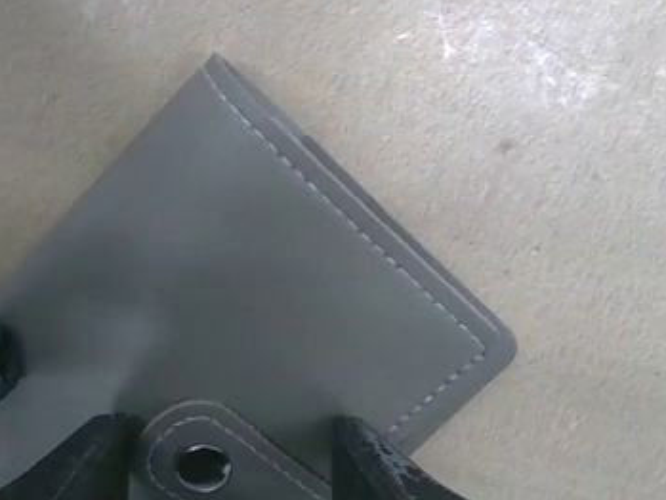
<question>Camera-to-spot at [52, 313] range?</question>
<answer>From the viewpoint of this photo, the spot at [52, 313] is 15.2 centimeters away.</answer>
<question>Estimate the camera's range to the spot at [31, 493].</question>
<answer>The spot at [31, 493] has a depth from the camera of 9.6 centimeters.</answer>
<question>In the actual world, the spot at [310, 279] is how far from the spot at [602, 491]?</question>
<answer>The vector from the spot at [310, 279] to the spot at [602, 491] has a length of 7.7 centimeters.</answer>
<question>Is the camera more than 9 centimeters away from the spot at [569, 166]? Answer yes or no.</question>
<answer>Yes.</answer>
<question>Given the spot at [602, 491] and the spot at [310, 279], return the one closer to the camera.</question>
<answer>In the depth comparison of the spot at [602, 491] and the spot at [310, 279], the closer one is the spot at [310, 279].</answer>
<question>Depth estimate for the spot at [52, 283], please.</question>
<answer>From the lens, the spot at [52, 283] is about 15.1 centimeters away.</answer>
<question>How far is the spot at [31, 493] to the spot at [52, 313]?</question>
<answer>Between the spot at [31, 493] and the spot at [52, 313], the distance is 6.1 centimeters.</answer>
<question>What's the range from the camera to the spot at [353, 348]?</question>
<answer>The z-distance from the camera to the spot at [353, 348] is 15.2 centimeters.</answer>
